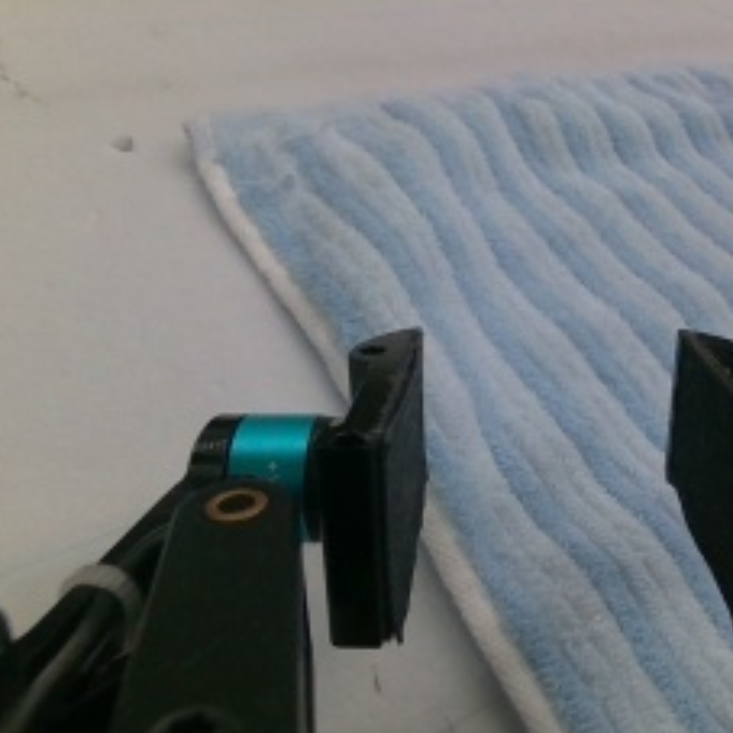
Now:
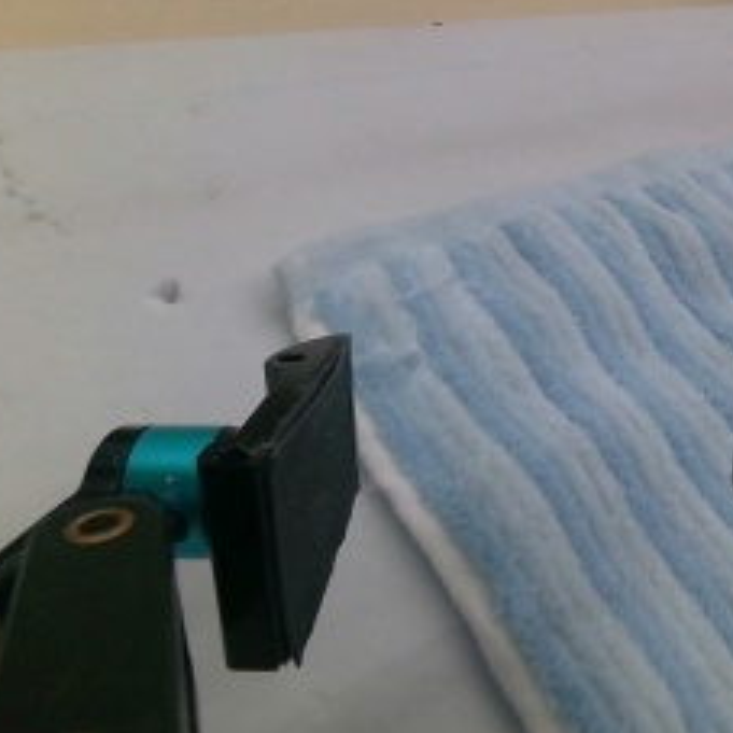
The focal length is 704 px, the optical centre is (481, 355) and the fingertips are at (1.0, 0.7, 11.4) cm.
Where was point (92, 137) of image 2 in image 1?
[69, 46]
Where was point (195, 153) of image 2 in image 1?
[148, 58]
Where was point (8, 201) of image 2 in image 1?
[1, 83]
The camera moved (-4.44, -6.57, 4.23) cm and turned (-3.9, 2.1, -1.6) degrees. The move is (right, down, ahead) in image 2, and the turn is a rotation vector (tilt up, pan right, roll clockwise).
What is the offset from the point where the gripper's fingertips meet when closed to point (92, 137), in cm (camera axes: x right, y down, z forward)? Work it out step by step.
Same point in image 1: (69, 46)
Lens distortion: small
With the camera's turn undone = (69, 46) rotated by (3.9, -2.1, 1.6) degrees = (29, -34)
Parallax in y = -34 - 137 = -171 px
Pixels from centre = -34 - 355 = -389 px
Depth = (focal length × move down - pixels from centre × move ahead) / parallax = (704 × (-6.57) - (-389) × 4.23) / (-171) = (-4625.28 - (-1645.47)) / (-171) = -2979.81 / (-171) = 17.4 cm
Right of the camera = (x - centre x) × depth / focal length = (92 - 481) × 17.4 / 704 = -9.6 cm
Down from the camera = (y - centre y) × depth / focal length = (137 - 355) × 17.4 / 704 = -5.4 cm
From the fingertips = (right, down, depth) - fingertips = (-9.6, -5.4, 17.4) - (1.0, 0.7, 11.4) = (-10.6, -6.1, 6.0) cm
Would the fingertips close on that exact spot? no
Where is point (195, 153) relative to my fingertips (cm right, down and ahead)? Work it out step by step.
Same point in image 1: (148, 58)
Lens distortion: small
With the camera's turn undone = (148, 58) rotated by (3.9, -2.1, 1.6) degrees = (114, -17)
Parallax in y = -17 - 153 = -170 px
Pixels from centre = -17 - 355 = -372 px
Depth = (focal length × move down - pixels from centre × move ahead) / parallax = (704 × (-6.57) - (-372) × 4.23) / (-170) = (-4625.28 - (-1573.56)) / (-170) = -3051.72 / (-170) = 18.0 cm
Right of the camera = (x - centre x) × depth / focal length = (195 - 481) × 18.0 / 704 = -7.3 cm
Down from the camera = (y - centre y) × depth / focal length = (153 - 355) × 18.0 / 704 = -5.2 cm
From the fingertips = (right, down, depth) - fingertips = (-7.3, -5.2, 18.0) - (1.0, 0.7, 11.4) = (-8.3, -5.9, 6.6) cm
Would the fingertips close on that exact spot? no
